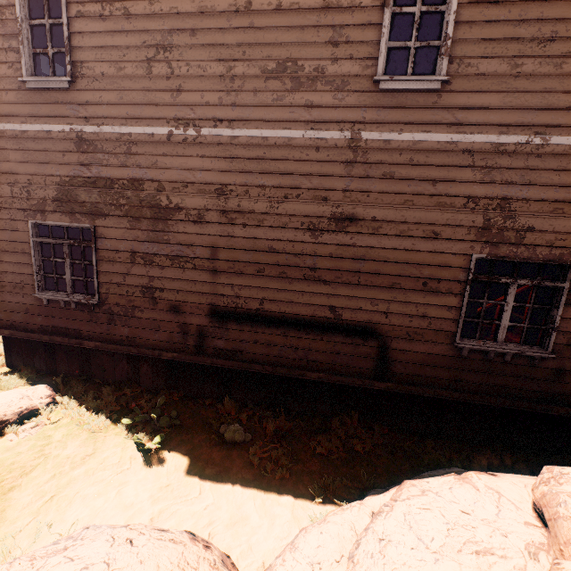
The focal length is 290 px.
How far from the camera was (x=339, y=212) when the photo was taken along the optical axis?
464 centimetres

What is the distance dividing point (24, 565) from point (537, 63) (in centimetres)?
792

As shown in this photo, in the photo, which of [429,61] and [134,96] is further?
[429,61]

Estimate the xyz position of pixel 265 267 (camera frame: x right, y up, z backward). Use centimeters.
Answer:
(-35, 32, -502)

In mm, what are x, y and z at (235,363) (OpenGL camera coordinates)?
(-946, -1465, -5359)

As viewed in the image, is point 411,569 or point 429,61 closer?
point 411,569

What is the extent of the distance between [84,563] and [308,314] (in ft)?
12.6

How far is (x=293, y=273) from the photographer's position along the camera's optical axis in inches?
195

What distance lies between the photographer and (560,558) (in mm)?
2010

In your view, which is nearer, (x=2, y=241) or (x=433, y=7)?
(x=433, y=7)

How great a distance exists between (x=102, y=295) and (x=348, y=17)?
20.6 feet

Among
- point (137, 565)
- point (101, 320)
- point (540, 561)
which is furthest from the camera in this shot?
point (101, 320)

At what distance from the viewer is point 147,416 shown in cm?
478

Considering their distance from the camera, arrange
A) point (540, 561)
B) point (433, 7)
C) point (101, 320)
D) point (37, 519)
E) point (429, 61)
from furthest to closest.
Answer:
point (429, 61) → point (101, 320) → point (433, 7) → point (37, 519) → point (540, 561)

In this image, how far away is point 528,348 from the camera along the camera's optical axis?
15.1ft

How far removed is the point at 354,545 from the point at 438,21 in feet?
35.2

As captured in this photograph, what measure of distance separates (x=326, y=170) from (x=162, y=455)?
16.8ft

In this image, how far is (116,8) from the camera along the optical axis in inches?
180

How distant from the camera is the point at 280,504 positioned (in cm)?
376

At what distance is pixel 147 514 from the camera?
3500 mm

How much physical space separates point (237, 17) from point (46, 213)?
4848mm

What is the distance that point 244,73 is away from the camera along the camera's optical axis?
447 cm

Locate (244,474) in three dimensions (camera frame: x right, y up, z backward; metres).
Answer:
(-0.59, -2.76, -4.18)
